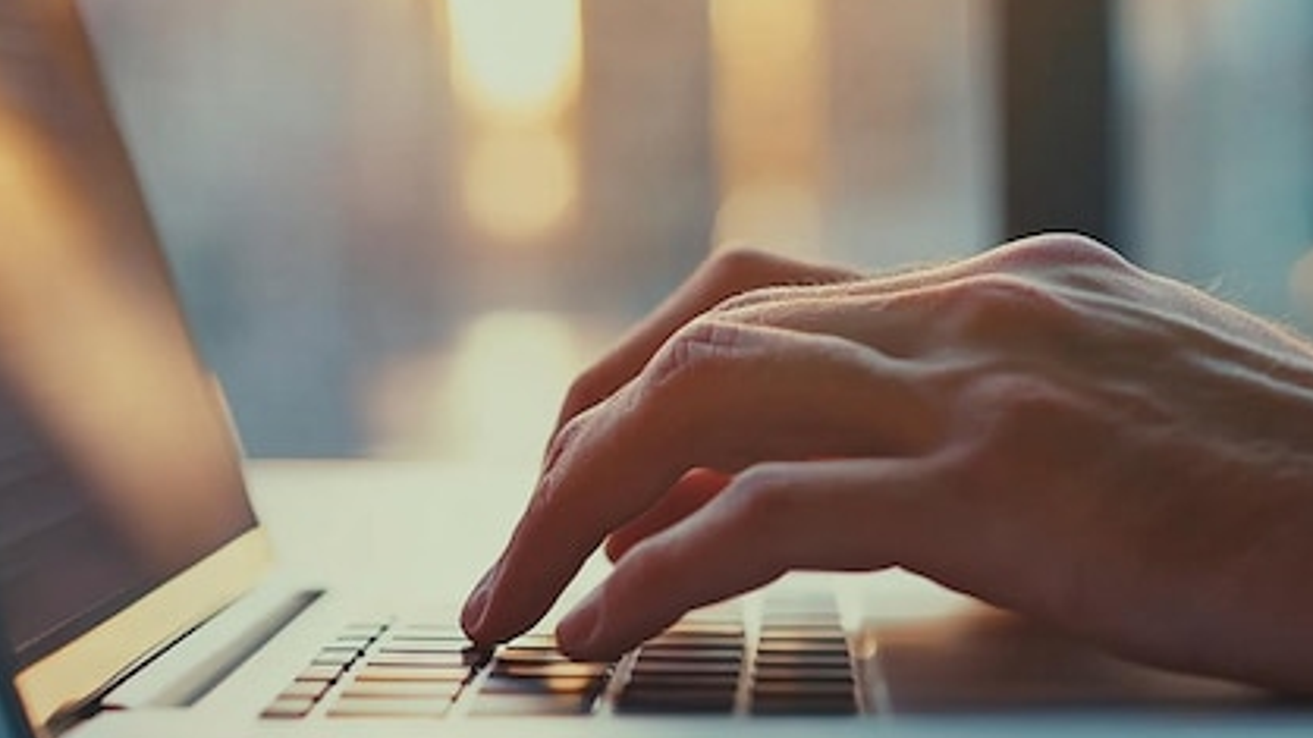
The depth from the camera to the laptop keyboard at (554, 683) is 56 cm.
